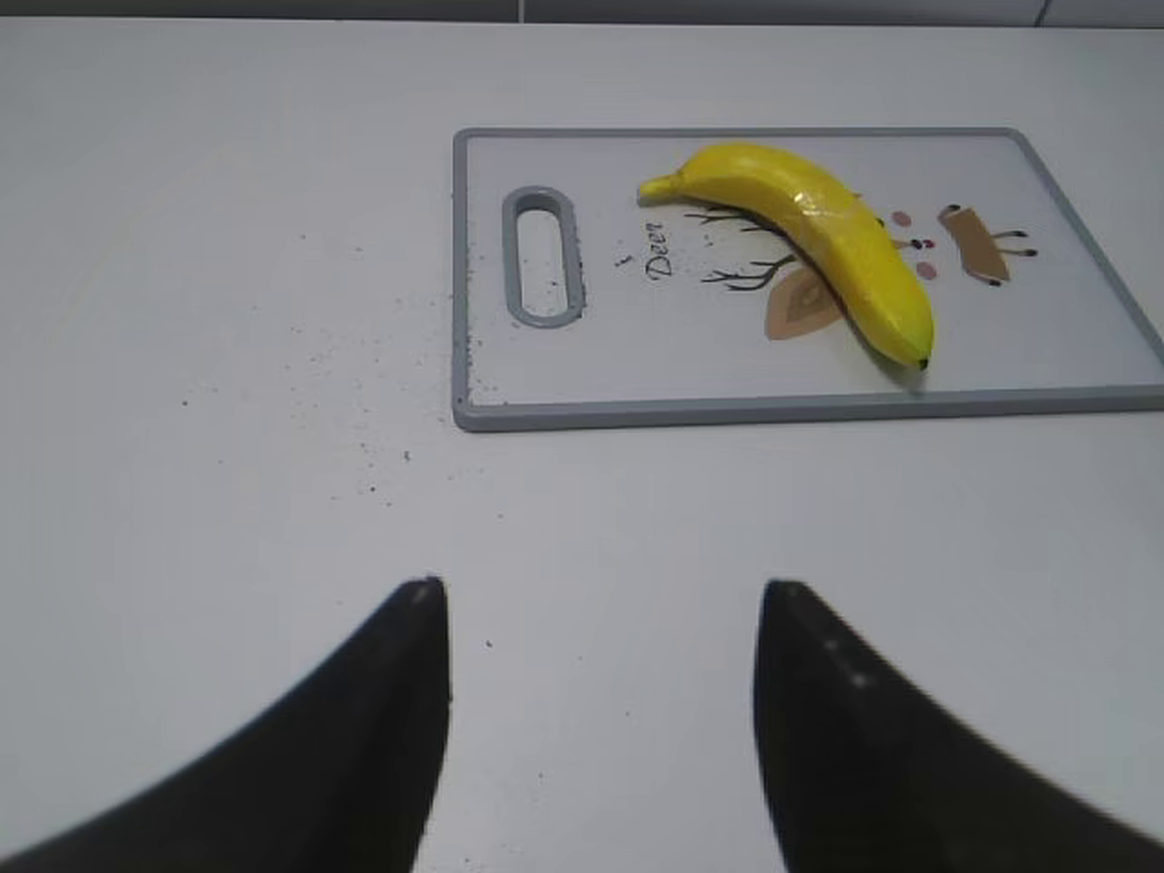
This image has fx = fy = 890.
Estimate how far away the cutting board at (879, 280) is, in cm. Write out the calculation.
Real span ≈ 35.4 cm
Opposite edges: (455, 280), (1121, 280)
Apparent span = 1121 - 455 = 666 px
Distance from the camera = focal length × real span / apparent span = 890 × 35.4 / 666 = 47.3 cm
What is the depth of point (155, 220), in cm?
49.5
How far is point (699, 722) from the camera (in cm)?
32.9
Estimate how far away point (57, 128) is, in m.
0.545
